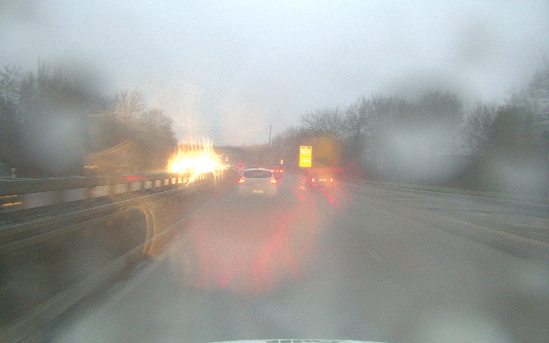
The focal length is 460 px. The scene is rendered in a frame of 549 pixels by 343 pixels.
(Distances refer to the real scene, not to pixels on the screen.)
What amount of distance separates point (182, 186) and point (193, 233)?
8.98 meters

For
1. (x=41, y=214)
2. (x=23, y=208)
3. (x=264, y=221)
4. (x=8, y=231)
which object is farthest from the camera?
(x=264, y=221)

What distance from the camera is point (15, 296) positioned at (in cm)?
507

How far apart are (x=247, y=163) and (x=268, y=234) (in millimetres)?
2856

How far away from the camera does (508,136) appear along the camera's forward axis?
36.5m

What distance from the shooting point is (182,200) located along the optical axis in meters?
19.6

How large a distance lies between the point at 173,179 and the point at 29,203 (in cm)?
1079

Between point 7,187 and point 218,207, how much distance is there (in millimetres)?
12758

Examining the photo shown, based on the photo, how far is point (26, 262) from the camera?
6550 mm

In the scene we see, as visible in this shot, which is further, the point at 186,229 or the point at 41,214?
the point at 186,229

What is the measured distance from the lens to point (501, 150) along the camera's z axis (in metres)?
37.2

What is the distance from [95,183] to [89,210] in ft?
2.64

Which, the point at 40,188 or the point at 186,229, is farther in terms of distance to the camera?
the point at 186,229

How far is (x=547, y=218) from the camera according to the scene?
15.1m

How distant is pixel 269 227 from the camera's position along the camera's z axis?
18561 mm

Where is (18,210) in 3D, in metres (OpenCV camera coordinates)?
(-3.64, 0.55, 6.44)

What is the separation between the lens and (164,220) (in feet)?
40.6

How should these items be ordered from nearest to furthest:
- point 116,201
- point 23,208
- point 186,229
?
point 23,208, point 116,201, point 186,229

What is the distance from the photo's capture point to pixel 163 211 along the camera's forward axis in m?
14.4

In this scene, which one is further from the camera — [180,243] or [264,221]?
[264,221]

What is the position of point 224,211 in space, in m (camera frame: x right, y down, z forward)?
(-2.18, 1.62, 18.46)

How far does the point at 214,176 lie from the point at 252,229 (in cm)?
1523

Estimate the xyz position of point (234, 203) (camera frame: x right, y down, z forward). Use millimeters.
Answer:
(-1791, 1354, 18558)
